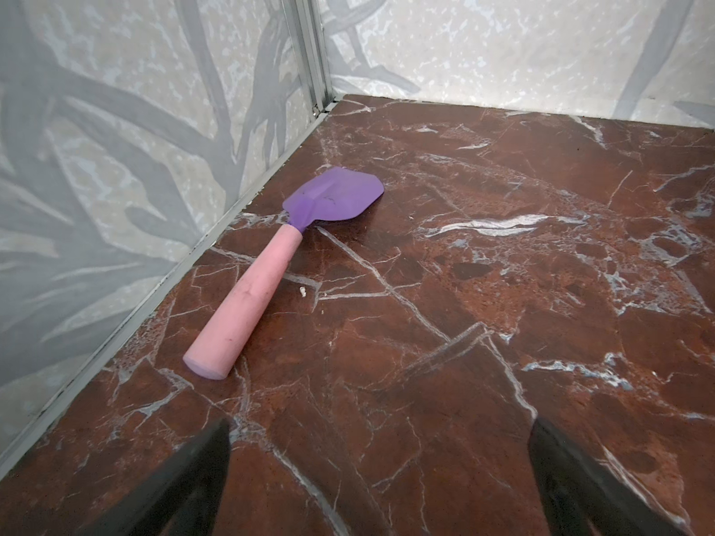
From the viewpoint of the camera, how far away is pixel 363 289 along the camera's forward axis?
214 millimetres

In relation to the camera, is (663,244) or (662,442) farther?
(663,244)

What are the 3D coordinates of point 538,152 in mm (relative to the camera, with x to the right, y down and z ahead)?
(178, -105, 282)

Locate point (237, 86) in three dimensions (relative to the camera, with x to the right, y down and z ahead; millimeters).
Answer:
(-131, -188, 342)

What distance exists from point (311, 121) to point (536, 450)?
1.562 feet

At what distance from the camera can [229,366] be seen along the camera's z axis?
18.2cm

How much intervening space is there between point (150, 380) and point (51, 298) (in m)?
0.117

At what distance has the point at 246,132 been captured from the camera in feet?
1.206

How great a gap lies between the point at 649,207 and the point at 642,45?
18.8 centimetres

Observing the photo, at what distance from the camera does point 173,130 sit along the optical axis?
0.956 ft

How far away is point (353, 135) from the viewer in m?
0.343

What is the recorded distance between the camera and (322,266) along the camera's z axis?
23.2cm

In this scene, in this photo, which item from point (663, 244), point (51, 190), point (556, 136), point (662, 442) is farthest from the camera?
point (556, 136)

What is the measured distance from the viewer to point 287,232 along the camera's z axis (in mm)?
216

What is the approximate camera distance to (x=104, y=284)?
0.268 m

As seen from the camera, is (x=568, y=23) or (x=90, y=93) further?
(x=568, y=23)

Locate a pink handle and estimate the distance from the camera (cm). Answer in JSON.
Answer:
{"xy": [276, 259], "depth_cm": 20.6}

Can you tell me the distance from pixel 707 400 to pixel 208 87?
1.439 ft
